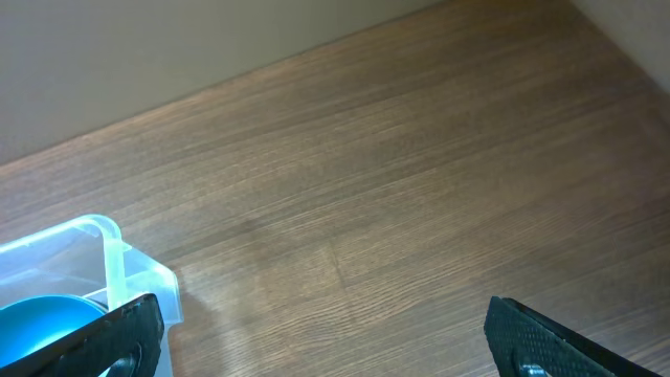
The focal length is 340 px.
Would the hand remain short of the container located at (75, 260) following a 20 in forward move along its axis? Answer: No.
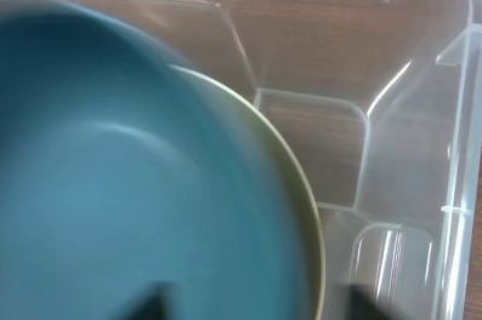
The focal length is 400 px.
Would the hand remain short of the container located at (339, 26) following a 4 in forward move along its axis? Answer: Yes.
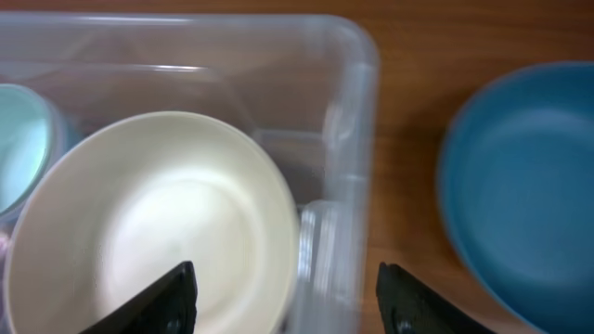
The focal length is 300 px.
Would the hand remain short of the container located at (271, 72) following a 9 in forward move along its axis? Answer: No.
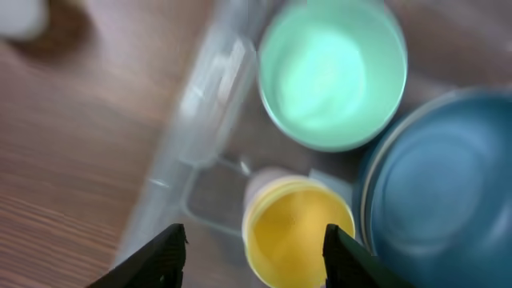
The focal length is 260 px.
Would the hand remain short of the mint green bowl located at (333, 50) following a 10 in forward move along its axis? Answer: No.
